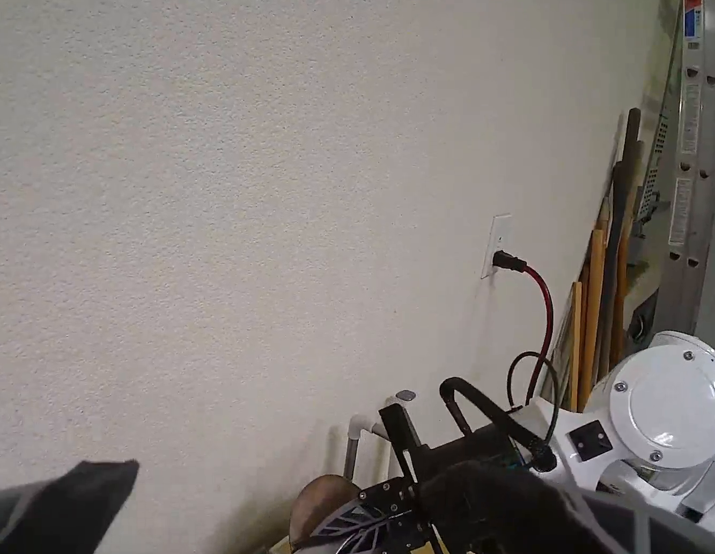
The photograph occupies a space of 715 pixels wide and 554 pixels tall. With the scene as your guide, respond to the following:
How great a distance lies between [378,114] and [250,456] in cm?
39.2

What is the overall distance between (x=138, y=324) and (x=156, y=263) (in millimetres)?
50

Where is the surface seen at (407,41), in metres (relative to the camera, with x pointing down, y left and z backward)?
(-0.256, -0.057, -0.575)

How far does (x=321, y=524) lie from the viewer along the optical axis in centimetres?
36.5

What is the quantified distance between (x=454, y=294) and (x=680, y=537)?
31.70 inches

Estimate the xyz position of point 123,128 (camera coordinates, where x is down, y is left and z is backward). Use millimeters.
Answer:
(-102, 154, -337)

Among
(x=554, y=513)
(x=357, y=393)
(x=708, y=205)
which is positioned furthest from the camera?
(x=708, y=205)

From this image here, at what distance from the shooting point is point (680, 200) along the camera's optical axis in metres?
1.799

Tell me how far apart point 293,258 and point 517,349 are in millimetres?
916

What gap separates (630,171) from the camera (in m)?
1.600

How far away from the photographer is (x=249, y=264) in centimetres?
46.6

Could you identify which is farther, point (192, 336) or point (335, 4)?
point (335, 4)

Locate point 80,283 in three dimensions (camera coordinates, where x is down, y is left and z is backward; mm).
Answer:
(1, 187, -336)

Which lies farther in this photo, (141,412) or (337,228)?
(337,228)

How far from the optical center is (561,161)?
45.15 inches

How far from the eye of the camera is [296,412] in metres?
0.588

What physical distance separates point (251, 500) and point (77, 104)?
44.8cm

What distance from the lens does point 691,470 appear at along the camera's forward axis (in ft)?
0.960

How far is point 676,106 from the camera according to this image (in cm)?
196.1

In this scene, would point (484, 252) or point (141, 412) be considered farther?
point (484, 252)

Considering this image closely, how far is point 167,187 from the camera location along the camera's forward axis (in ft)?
1.233

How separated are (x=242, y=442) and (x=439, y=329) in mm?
430

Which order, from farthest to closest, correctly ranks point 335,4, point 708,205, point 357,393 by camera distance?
point 708,205 > point 357,393 > point 335,4
